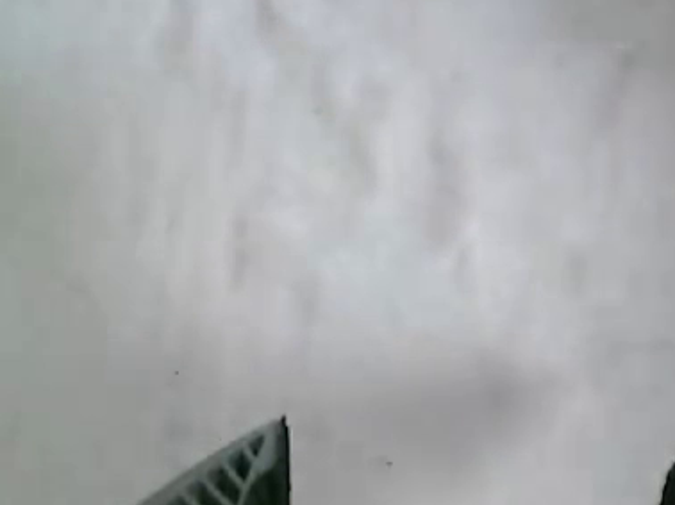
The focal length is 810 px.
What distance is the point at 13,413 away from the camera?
6.16 inches

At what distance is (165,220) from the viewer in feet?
0.513

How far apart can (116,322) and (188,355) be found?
16 mm

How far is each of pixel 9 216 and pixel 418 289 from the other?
0.271ft

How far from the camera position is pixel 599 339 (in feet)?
0.462

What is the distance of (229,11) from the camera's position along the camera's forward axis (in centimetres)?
15.9

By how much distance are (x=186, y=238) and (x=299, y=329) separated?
28mm

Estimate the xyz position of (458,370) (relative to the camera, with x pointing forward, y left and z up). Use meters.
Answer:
(0.144, -0.021, -0.021)

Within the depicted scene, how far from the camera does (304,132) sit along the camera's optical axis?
0.505 ft

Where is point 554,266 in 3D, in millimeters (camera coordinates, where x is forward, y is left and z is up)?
(144, -38, -3)

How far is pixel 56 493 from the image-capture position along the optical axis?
153 millimetres

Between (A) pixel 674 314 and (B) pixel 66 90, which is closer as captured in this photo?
(A) pixel 674 314

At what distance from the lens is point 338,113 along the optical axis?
6.04 inches

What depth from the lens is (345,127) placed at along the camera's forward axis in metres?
0.153

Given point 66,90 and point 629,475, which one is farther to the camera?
point 66,90

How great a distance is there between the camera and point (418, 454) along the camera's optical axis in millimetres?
143

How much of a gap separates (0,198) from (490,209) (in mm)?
96

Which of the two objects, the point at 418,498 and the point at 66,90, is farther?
the point at 66,90

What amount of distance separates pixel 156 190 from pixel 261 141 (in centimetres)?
2.3

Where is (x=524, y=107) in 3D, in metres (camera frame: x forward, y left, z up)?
(0.148, -0.033, 0.026)

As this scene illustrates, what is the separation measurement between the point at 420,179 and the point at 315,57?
0.102ft
